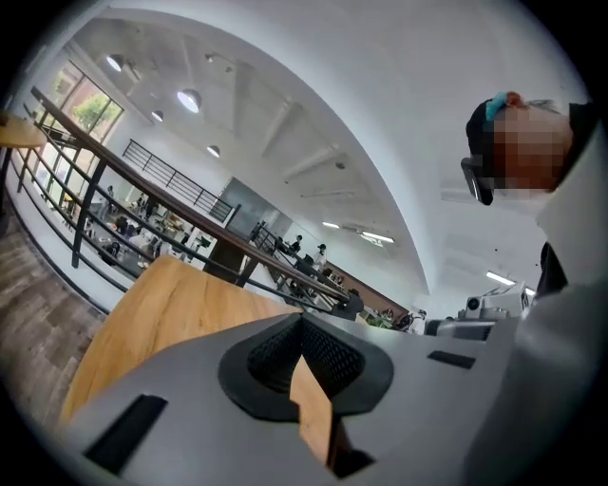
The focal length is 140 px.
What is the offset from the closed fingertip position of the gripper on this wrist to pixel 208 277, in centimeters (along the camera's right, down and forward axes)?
(-50.5, 12.9, 55.9)

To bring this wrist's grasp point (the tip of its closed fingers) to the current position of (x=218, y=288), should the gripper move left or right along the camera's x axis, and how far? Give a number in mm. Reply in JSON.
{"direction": "left", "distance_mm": 438}

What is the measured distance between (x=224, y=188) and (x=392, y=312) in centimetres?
786.9

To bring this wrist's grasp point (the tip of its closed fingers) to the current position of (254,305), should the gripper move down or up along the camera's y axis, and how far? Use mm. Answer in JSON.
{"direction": "down", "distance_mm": 292}

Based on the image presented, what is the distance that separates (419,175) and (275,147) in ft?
14.14

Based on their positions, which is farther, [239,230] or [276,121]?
[239,230]

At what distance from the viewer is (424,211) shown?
5.867ft

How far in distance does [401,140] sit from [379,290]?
4.71 m

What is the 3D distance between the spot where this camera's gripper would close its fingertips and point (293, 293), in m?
2.94

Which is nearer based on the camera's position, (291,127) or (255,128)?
(291,127)

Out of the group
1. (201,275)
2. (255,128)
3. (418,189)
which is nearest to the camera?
(201,275)

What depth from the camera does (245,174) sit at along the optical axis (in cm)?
540.2

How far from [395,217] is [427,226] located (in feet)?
3.20

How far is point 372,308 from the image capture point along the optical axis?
14.490ft

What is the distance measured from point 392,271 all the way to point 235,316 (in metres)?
5.34

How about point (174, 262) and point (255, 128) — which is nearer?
point (174, 262)

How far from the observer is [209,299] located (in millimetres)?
532

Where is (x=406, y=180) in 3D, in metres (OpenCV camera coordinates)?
(1.225, -0.742, 1.411)

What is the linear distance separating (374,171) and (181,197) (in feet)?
22.00

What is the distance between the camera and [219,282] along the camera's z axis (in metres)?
0.71

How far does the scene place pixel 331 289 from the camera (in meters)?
1.34

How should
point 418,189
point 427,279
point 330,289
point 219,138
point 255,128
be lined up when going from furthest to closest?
point 219,138
point 255,128
point 427,279
point 418,189
point 330,289

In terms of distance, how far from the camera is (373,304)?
177.39 inches

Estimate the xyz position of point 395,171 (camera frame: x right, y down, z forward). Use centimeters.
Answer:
(99.0, -76.9, 128.3)

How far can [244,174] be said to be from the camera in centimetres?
539.3

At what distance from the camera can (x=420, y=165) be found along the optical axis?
1.52 metres

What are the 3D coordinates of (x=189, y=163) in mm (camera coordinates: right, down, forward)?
(-4559, -3212, 4459)
